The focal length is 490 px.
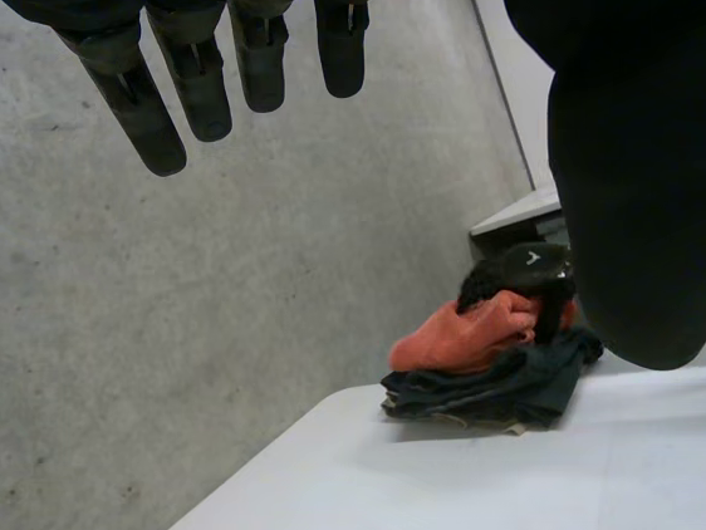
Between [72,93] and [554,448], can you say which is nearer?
[554,448]

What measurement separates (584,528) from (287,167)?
85.9 centimetres

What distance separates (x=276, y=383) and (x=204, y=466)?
0.200m

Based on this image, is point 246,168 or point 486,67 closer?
point 246,168

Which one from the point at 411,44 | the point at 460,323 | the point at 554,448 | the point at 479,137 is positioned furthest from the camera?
the point at 479,137

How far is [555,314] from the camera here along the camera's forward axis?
593mm

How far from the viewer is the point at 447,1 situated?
7.478ft

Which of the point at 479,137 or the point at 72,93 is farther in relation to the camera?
the point at 479,137

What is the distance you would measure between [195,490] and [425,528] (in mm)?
395

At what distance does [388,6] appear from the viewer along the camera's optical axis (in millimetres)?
1713

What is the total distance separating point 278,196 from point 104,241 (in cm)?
39.0

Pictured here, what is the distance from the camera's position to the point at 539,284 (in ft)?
1.938

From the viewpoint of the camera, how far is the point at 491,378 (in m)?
0.572

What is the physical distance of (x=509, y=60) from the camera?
2.561 metres

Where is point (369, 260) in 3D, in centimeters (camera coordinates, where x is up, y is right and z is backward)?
(1.0, 4.2, -123.1)

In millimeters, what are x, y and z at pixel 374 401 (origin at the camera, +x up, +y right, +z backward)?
(-234, 38, -837)

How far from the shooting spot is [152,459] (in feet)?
2.182

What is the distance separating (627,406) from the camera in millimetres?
531

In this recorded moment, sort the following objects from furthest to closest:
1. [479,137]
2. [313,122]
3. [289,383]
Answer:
[479,137] > [313,122] > [289,383]

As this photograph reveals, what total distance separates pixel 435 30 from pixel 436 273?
1118 mm

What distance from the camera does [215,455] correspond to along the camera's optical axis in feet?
2.441

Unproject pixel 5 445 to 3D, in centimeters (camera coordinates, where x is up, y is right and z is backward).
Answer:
(-20.0, -38.6, -53.9)

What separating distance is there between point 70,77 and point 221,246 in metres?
0.330
